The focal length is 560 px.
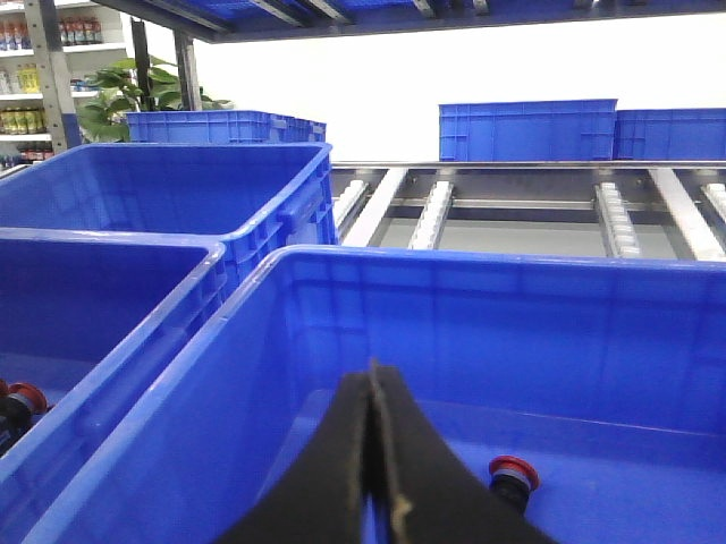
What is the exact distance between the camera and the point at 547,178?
42.31 inches

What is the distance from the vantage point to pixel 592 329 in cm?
45.7

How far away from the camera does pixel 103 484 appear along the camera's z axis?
0.288 meters

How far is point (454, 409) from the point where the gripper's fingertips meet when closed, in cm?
43.5

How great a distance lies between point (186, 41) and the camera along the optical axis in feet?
6.843

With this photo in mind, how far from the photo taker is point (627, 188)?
103.7 centimetres

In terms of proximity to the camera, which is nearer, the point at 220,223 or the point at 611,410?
the point at 611,410

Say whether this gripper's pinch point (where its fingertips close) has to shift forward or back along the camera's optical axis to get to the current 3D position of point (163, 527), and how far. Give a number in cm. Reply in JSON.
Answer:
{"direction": "forward", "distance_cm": 22.1}

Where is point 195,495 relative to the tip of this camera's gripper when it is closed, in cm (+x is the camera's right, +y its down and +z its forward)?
(-11.1, 12.4, 25.3)

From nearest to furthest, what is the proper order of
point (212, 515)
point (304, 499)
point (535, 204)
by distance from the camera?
point (304, 499) → point (212, 515) → point (535, 204)

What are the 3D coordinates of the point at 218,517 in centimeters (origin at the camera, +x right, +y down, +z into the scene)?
(-10.0, 18.3, 39.8)

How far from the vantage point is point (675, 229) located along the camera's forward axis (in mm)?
839

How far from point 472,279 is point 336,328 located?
0.139 m

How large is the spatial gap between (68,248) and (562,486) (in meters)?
0.508

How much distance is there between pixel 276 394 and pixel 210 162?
478mm

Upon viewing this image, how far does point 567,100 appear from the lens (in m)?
1.376

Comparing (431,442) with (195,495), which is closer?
(431,442)

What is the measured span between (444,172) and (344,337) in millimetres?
670

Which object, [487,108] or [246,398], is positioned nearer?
[246,398]

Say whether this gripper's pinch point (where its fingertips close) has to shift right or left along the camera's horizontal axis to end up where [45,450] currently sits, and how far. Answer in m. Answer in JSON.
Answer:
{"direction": "left", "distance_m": 0.180}

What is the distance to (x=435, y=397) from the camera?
533 mm

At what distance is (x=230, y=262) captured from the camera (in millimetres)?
532

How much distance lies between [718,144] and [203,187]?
147.4cm

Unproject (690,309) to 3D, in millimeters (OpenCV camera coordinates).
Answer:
(252, 39, 429)

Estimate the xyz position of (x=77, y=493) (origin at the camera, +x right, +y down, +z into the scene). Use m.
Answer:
(-0.140, 0.116, 0.279)

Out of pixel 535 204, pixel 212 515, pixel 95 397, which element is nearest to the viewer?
pixel 95 397
